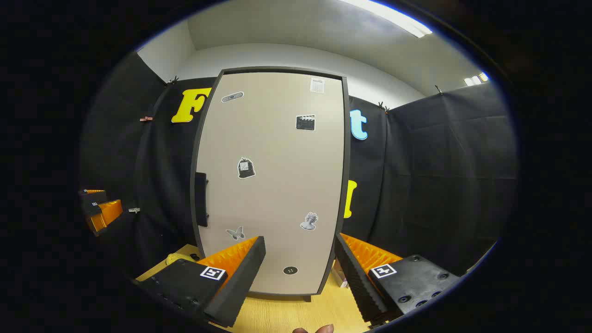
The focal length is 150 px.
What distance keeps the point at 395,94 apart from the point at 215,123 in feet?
5.747

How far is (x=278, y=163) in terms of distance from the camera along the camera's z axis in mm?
305

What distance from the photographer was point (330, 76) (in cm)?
32.1

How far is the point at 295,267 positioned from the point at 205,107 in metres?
0.524

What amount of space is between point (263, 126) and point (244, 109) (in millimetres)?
70

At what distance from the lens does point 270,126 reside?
30.3 centimetres

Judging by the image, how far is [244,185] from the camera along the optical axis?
299 millimetres

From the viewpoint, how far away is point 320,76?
321 millimetres

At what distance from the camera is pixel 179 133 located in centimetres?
74.1

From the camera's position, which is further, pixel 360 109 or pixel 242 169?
pixel 360 109

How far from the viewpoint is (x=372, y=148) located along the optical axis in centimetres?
100.1

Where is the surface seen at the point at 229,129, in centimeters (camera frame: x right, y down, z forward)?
(-14.9, -10.2, 29.4)

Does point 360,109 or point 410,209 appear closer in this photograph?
point 410,209

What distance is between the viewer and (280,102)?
305 millimetres

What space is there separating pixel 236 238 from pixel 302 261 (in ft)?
0.593

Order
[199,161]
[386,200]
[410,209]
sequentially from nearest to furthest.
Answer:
[199,161], [410,209], [386,200]

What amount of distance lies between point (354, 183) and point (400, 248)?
61.7 cm

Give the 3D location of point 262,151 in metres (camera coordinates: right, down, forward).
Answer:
(-0.073, -0.045, 0.301)

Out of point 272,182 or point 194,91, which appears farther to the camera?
point 194,91

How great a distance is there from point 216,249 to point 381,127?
1311 mm

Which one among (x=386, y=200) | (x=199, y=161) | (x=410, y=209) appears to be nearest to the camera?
(x=199, y=161)

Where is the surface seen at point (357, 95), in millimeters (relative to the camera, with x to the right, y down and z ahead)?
(516, -720, 1038)

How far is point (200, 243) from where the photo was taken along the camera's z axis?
0.285 metres
